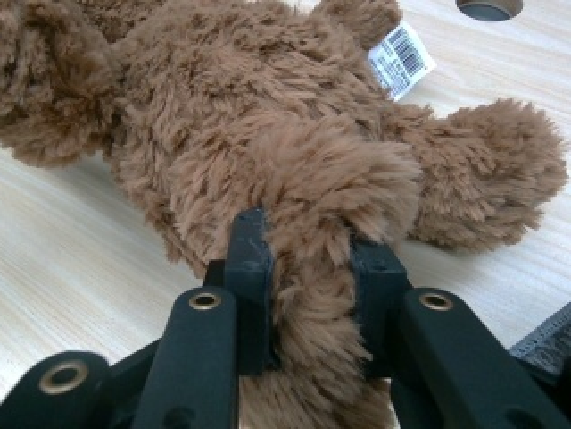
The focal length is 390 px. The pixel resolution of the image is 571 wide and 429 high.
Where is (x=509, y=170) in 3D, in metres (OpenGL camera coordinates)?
(0.085, 0.017, -0.152)

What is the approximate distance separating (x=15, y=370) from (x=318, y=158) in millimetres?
208

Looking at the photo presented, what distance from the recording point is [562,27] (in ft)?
0.98

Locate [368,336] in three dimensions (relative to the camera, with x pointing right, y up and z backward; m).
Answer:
(0.017, -0.025, -0.081)

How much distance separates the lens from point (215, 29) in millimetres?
159

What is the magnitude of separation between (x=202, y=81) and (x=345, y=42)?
0.06 meters

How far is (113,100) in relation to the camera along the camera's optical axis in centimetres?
16.7

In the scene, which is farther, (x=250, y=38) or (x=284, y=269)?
(x=250, y=38)

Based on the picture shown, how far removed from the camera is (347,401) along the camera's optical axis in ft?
0.27

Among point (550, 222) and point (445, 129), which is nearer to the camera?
point (445, 129)

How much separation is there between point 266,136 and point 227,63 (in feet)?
0.18

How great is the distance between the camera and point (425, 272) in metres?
0.21

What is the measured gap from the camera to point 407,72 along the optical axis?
0.832 ft

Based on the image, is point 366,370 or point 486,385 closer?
point 486,385

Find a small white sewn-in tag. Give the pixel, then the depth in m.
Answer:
(400, 56), 0.250 m

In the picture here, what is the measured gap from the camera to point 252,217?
95mm

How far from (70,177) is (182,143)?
16.1cm

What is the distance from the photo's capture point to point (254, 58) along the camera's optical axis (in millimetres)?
154
